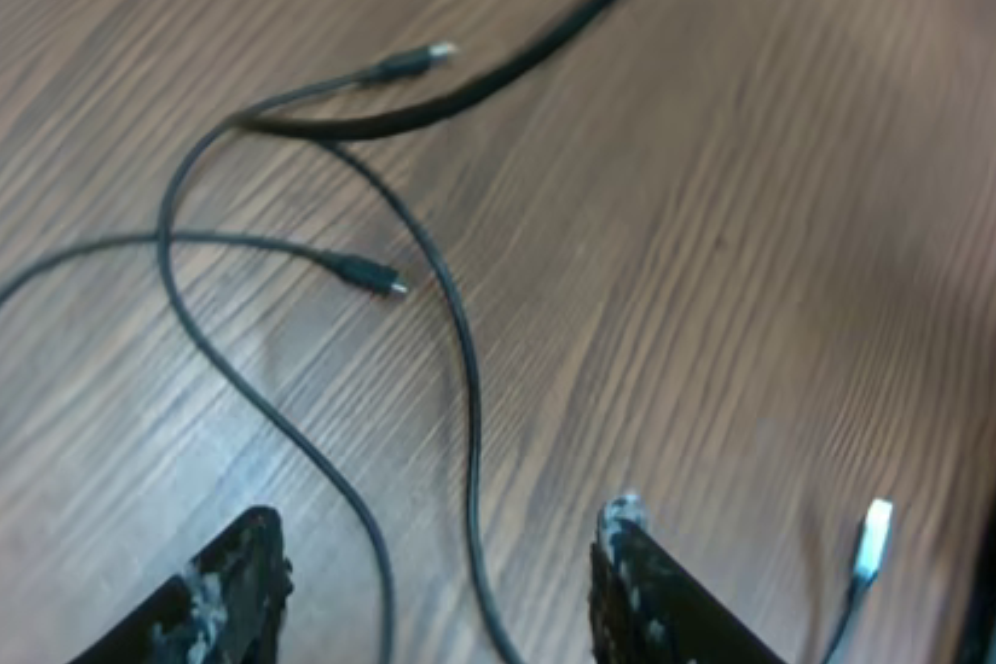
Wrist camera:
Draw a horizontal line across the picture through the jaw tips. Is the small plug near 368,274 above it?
yes
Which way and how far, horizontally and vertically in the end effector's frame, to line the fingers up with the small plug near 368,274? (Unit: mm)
36 mm to the left, then 80 mm down
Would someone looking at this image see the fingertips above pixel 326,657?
yes
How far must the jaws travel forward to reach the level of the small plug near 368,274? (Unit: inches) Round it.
about 9 in
